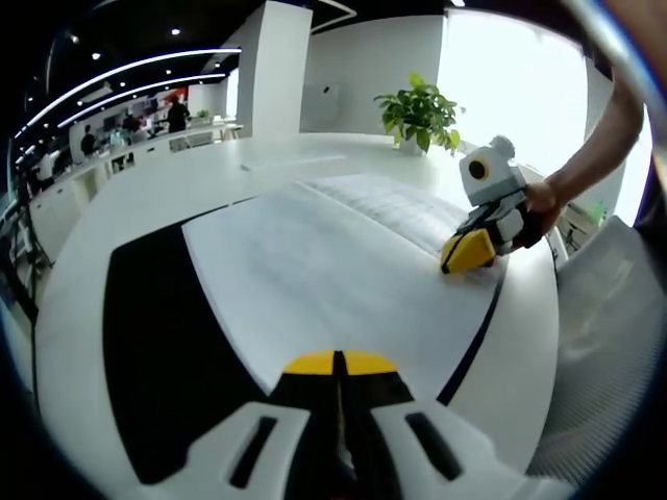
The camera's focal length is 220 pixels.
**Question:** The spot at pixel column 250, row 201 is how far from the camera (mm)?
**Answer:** 275 mm

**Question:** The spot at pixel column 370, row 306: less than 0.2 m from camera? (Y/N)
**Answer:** Y

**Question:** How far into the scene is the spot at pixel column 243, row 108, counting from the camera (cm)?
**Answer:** 225.0 cm

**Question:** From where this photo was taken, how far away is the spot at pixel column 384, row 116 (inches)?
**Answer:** 32.5 in

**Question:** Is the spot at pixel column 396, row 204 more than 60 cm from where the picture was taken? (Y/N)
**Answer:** N

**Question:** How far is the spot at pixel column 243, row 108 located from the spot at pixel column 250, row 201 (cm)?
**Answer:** 288.6 cm

